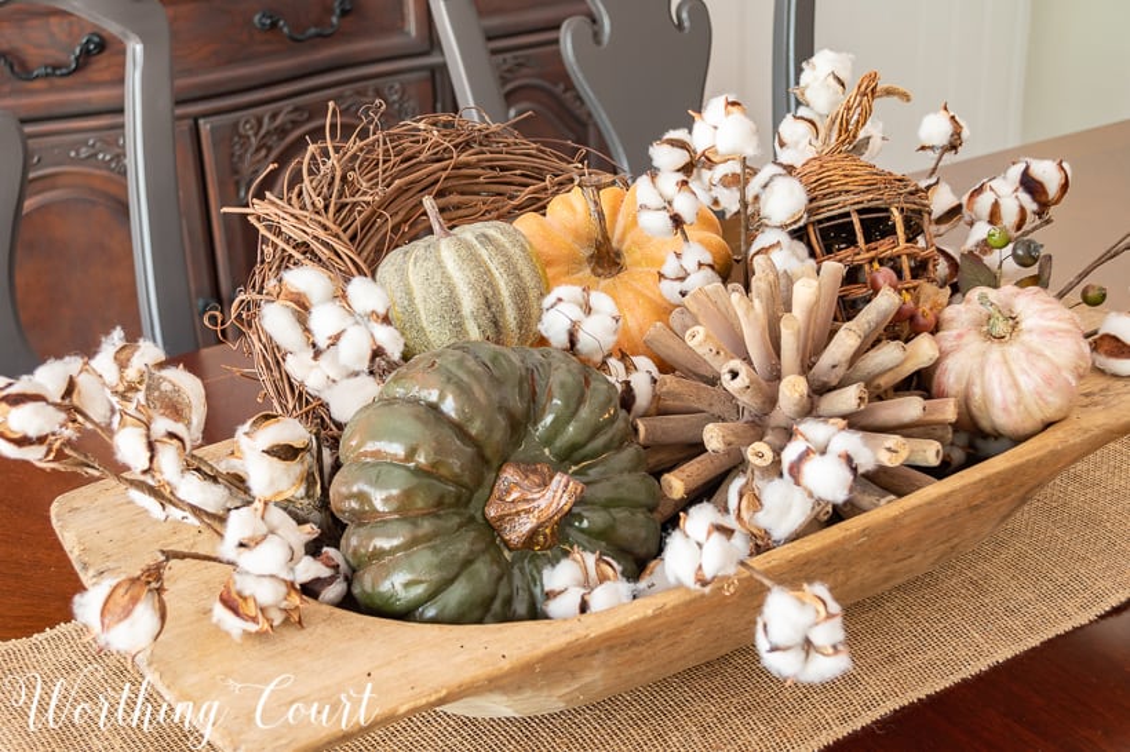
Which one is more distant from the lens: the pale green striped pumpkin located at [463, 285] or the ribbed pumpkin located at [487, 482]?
the pale green striped pumpkin
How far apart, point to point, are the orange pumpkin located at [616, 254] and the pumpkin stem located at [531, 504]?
1.3 feet
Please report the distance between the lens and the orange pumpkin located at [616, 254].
4.7 feet
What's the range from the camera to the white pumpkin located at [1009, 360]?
3.9 feet
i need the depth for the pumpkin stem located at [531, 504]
3.5 feet
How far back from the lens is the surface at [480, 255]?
4.2 feet
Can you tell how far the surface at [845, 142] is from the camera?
4.6 feet
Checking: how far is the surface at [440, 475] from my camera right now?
3.5 feet
